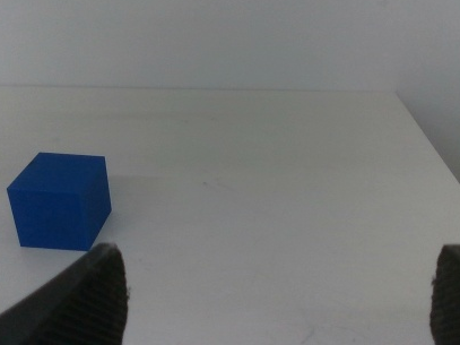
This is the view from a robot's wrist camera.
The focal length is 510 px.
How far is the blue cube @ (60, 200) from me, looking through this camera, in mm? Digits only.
351

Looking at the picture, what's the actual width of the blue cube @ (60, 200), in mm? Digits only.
74

